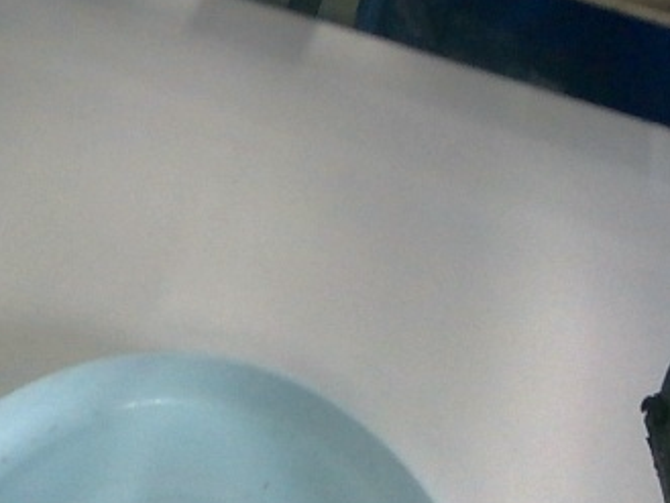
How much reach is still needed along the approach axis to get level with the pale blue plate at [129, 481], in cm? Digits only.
9.7
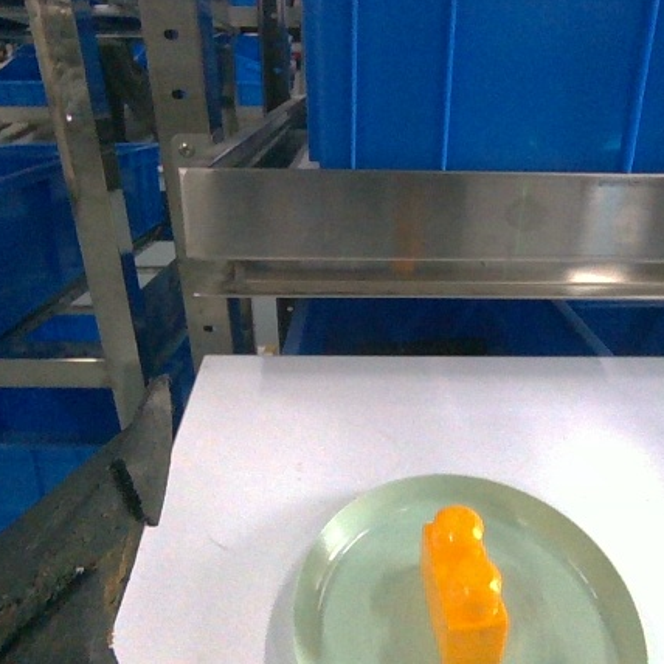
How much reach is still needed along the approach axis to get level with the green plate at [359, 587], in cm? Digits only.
14.9
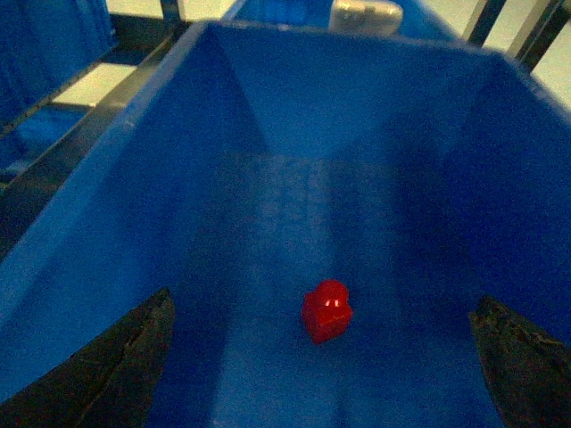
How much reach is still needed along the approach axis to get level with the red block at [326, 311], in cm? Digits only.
13.4
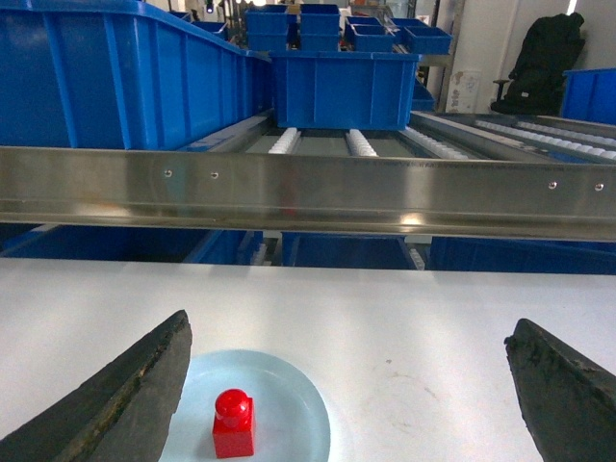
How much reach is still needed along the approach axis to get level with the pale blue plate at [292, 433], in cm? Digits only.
13.2
